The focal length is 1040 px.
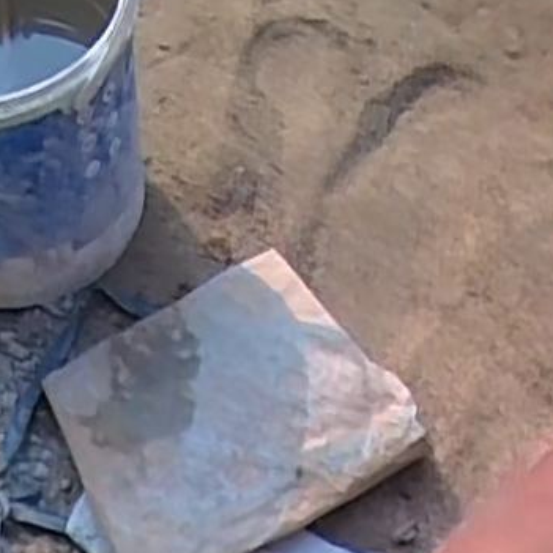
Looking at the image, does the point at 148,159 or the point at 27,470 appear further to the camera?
the point at 148,159

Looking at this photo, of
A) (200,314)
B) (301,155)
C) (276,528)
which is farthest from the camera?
(301,155)

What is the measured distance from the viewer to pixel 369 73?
2.507 ft

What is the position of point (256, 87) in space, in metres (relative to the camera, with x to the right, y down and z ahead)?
(-0.015, -0.137, 0.745)

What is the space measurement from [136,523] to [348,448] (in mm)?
119

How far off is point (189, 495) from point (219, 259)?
17.2cm

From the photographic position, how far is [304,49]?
773mm

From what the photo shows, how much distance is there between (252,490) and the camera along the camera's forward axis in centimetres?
56.5

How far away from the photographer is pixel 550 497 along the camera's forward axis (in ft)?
1.32

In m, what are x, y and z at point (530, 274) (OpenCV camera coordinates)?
(0.157, -0.002, 0.659)

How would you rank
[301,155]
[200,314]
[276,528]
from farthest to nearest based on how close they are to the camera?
[301,155], [200,314], [276,528]

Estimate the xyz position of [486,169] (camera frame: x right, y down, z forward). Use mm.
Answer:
(142, -73, 714)

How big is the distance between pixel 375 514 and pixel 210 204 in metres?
0.23

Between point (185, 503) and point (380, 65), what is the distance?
37.3 centimetres

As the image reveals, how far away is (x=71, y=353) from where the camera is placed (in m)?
0.65

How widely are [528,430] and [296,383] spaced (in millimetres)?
134

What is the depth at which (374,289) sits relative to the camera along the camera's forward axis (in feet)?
2.21

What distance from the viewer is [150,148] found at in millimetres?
733

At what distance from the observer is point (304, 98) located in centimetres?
74.8

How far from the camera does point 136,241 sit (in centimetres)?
67.6

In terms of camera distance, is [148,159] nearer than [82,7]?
No

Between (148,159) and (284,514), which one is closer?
(284,514)

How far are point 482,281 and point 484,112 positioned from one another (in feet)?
0.51
